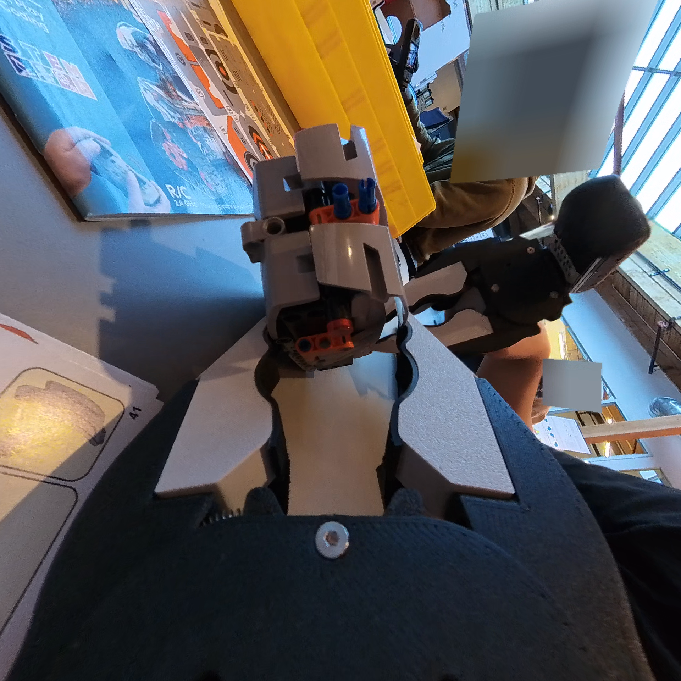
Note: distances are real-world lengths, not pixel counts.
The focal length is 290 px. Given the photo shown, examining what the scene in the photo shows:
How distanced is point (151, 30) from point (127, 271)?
150 millimetres

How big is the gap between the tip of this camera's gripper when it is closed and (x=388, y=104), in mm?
261

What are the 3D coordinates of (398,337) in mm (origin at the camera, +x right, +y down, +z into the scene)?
(26, -1, 126)

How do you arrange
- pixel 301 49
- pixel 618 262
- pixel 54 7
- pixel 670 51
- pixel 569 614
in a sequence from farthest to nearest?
pixel 670 51 → pixel 301 49 → pixel 618 262 → pixel 54 7 → pixel 569 614

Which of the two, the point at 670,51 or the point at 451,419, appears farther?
the point at 670,51

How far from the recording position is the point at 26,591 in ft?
0.22

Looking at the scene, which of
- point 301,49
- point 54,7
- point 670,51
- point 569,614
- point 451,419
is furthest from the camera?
point 670,51

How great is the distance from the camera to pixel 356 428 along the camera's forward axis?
230mm

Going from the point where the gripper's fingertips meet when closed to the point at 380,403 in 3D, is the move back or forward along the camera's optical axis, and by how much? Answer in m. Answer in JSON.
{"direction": "forward", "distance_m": 0.134}

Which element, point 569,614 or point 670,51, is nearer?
point 569,614

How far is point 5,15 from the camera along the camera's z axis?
0.308 ft

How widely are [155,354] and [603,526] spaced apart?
1.419 ft

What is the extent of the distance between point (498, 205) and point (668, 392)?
219.79 inches

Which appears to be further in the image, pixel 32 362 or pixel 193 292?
pixel 193 292

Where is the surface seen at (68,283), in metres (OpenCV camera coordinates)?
(-0.088, -0.019, 0.093)

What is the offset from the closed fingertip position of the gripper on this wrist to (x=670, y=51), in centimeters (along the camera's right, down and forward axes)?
(478.6, -417.4, 399.4)

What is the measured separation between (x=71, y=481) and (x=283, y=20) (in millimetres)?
374

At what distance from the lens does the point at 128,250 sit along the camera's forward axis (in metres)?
0.11

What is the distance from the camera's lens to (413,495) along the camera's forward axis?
0.06 meters

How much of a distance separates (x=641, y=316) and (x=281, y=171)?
272.56 inches

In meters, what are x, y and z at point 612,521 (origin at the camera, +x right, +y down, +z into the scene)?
(0.277, 0.185, 0.291)

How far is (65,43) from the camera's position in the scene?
0.11 m

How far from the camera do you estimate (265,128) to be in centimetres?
23.9

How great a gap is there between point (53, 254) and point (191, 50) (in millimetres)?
180

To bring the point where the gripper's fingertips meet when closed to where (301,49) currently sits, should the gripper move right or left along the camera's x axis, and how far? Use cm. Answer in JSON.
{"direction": "left", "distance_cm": 3.6}

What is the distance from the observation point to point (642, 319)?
4766 millimetres

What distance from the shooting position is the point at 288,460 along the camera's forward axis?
15.3 centimetres
